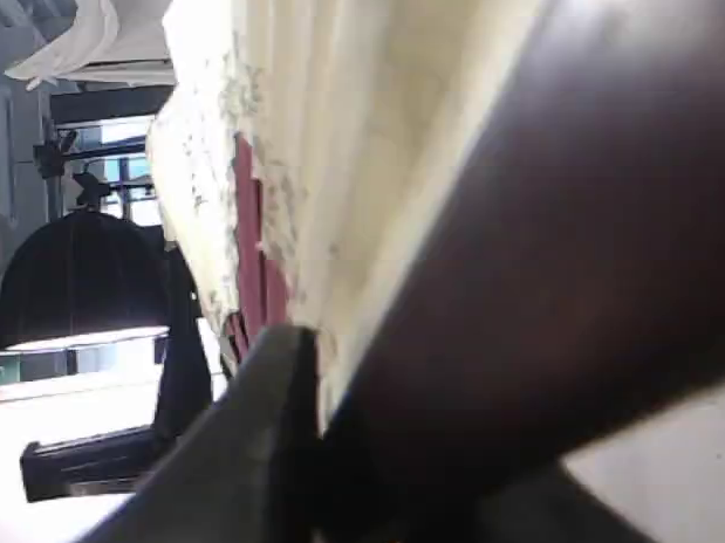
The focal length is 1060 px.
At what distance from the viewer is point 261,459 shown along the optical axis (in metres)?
0.088

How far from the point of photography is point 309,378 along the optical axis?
4.12 inches

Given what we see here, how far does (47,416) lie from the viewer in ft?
15.819

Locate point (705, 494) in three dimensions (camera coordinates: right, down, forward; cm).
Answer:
(15.1, 9.7, 48.6)

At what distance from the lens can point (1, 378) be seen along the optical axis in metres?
5.376

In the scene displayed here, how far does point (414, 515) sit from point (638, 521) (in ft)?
1.760

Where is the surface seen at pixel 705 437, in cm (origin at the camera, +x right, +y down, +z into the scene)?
(14.8, 7.1, 47.4)

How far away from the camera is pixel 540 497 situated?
0.272ft

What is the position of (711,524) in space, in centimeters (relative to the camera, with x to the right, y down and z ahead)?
(15.3, 11.0, 48.5)

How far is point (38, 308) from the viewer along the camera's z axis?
4.522 m

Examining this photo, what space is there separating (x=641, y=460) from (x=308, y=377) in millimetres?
497

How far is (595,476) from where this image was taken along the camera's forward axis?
666 mm

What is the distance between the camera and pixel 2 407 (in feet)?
15.941

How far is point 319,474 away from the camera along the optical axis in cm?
9.8
